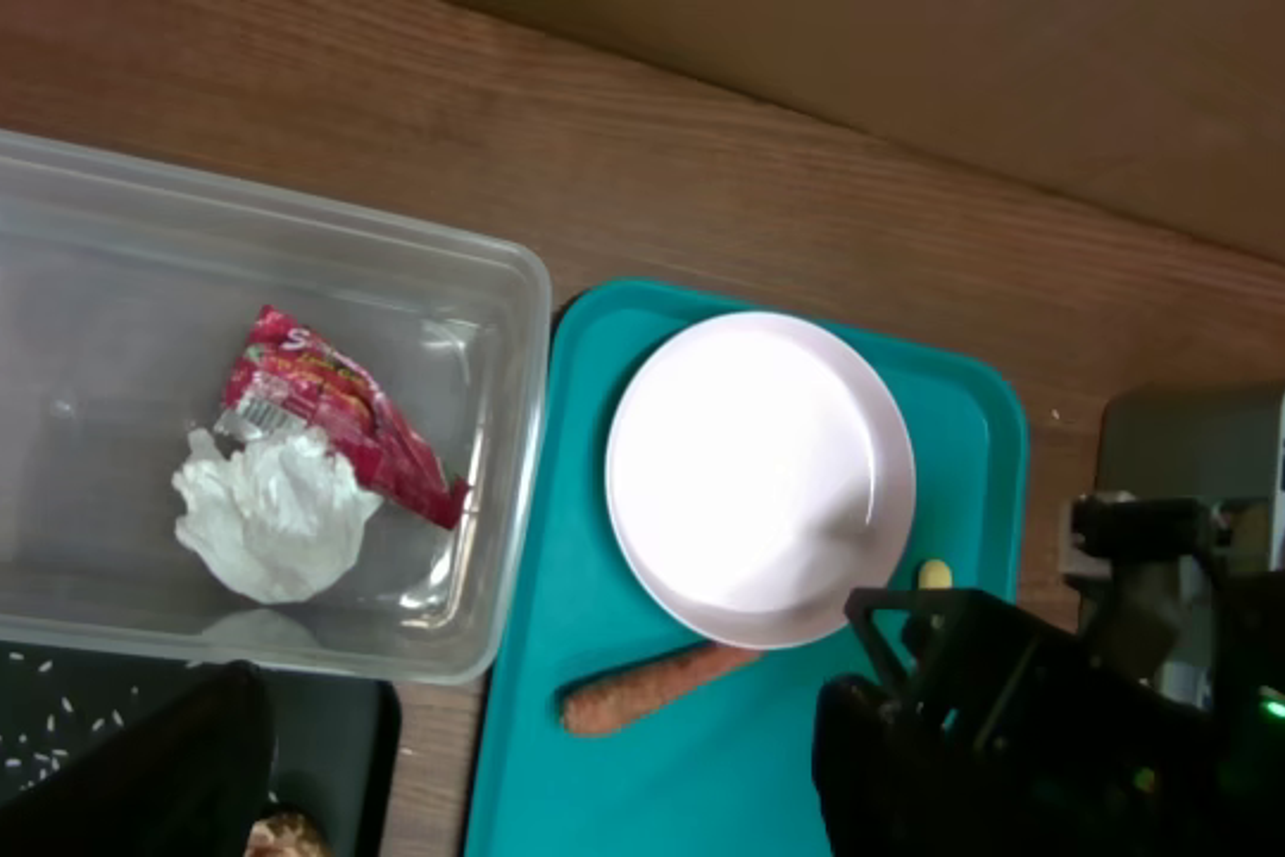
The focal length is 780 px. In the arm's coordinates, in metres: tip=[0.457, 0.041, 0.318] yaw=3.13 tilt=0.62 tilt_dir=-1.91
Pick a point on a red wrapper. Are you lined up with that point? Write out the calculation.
Red wrapper: at (298, 379)
Going straight down, the gripper lands at: (408, 568)
Gap right in the picture: about -0.058 m
Gap up in the picture: about 0.094 m
Picture right, in the arm's axes = (cos(yaw), sin(yaw)) = (cos(3.13), sin(3.13)) = (-1.000, 0.012)
Picture up, in the arm's axes = (-sin(yaw), cos(yaw)) = (-0.012, -1.000)
Move = gap right * picture right + gap up * picture up = -0.058 * (-1.000, 0.012) + 0.094 * (-0.012, -1.000) = (0.057, -0.095) m
Target = tip + move = (0.457, 0.041) + (0.057, -0.095) = (0.514, -0.054) m
Distance to move = sqrt(0.057^2 + (-0.095)^2) = 0.111 m
Lined up (within 0.02 m)? 0.111 >= 0.02, so no
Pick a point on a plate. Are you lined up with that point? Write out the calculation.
Plate: at (760, 467)
Going straight down, the gripper lands at: (408, 568)
Gap right in the picture: about 0.199 m
Gap up in the picture: about 0.057 m
Picture right, in the arm's axes = (cos(yaw), sin(yaw)) = (cos(3.13), sin(3.13)) = (-1.000, 0.012)
Picture up, in the arm's axes = (-sin(yaw), cos(yaw)) = (-0.012, -1.000)
Move = gap right * picture right + gap up * picture up = 0.199 * (-1.000, 0.012) + 0.057 * (-0.012, -1.000) = (-0.200, -0.055) m
Target = tip + move = (0.457, 0.041) + (-0.200, -0.055) = (0.257, -0.014) m
Distance to move = sqrt((-0.200)^2 + (-0.055)^2) = 0.207 m
Lined up (within 0.02 m)? 0.207 >= 0.02, so no
